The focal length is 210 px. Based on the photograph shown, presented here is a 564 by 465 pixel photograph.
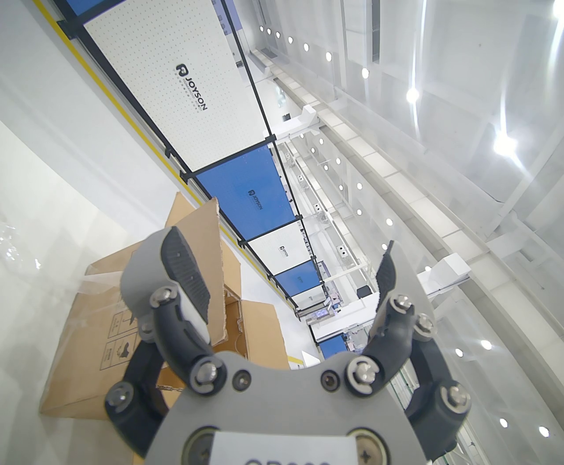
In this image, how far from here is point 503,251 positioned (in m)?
6.838

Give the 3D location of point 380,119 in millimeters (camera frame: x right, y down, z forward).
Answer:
(4090, -5012, 9139)

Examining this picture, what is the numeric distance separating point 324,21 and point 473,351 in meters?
14.173

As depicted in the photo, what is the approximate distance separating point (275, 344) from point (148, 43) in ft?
7.580

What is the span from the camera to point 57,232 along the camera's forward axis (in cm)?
33.6

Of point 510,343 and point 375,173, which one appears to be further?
point 375,173

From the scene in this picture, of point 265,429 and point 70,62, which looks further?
point 70,62

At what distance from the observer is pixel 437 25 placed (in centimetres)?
511.3

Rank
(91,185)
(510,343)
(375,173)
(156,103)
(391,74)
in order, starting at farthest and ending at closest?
(375,173) > (391,74) > (510,343) > (156,103) > (91,185)

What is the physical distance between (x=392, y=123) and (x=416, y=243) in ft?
17.069

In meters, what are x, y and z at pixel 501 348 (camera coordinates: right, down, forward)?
(7.060, 3.835, 6.293)

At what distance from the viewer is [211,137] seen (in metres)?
2.248

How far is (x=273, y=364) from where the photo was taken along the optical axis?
0.536 metres

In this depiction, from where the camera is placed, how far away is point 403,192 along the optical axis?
885.2cm

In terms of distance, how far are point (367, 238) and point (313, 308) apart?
524.2 cm

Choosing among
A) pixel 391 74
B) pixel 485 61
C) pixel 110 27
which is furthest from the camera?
pixel 391 74

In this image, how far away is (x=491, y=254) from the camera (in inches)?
277.15

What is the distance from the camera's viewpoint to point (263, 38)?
11090 millimetres

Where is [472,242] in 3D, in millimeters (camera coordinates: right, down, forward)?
(6744, 375, 7412)

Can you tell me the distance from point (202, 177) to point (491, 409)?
1154.6cm

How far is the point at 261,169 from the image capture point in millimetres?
2724

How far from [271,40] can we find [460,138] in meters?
11.157

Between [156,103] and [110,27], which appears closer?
[110,27]
